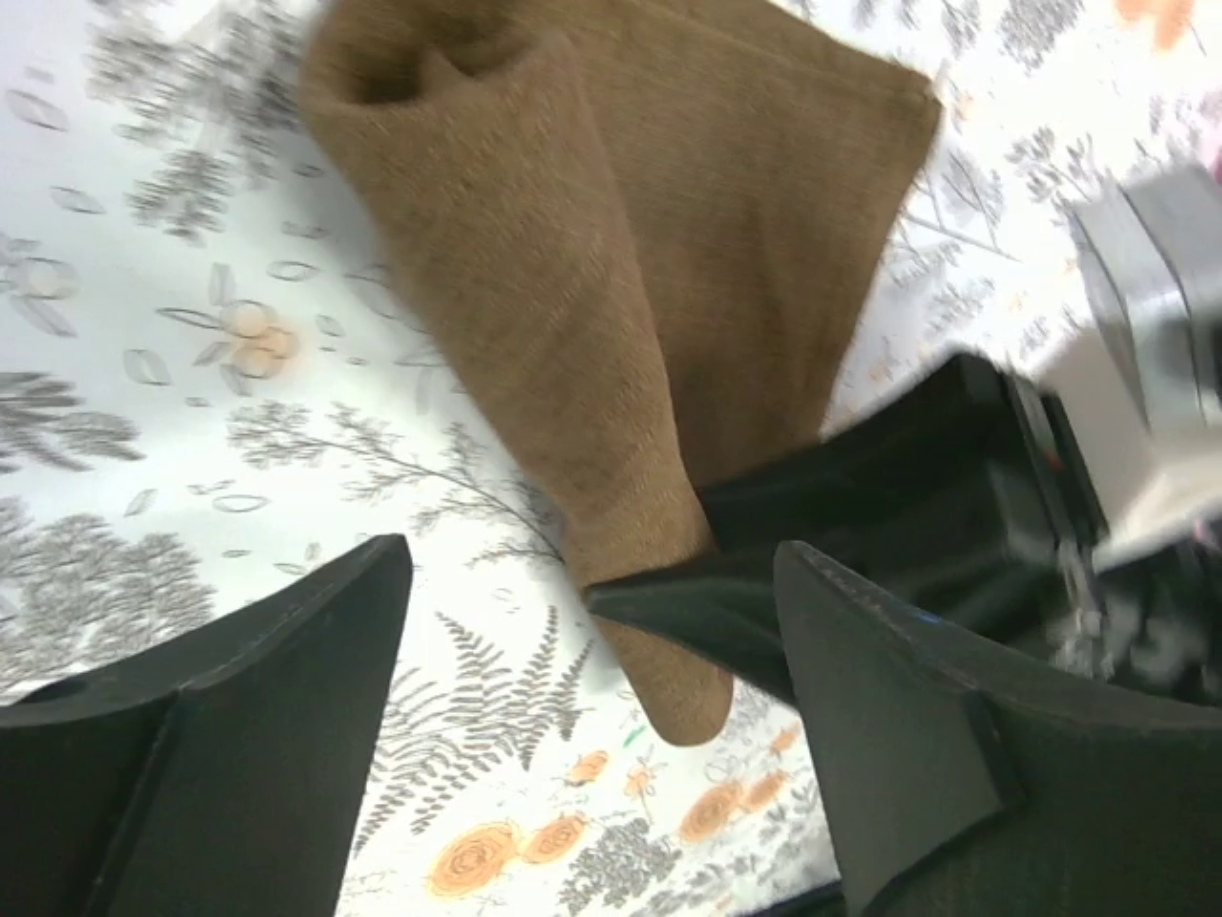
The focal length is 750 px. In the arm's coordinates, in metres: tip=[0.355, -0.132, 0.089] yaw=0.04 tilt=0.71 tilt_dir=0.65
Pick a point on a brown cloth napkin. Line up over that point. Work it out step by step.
Brown cloth napkin: at (701, 119)
Where the gripper would land: (440, 428)
Gap right in the picture ≈ 0.080 m
Gap up in the picture ≈ 0.073 m
Picture right, in the arm's axes = (cos(yaw), sin(yaw)) = (cos(0.04), sin(0.04)) = (0.999, 0.040)
Picture up, in the arm's axes = (-sin(yaw), cos(yaw)) = (-0.040, 0.999)
Move = gap right * picture right + gap up * picture up = 0.080 * (0.999, 0.040) + 0.073 * (-0.040, 0.999) = (0.077, 0.076) m
Goal = tip + move = (0.355, -0.132) + (0.077, 0.076) = (0.432, -0.056) m
Distance to move = sqrt(0.077^2 + 0.076^2) = 0.108 m
Lined up before moving (within 0.02 m)? 0.108 >= 0.02, so no
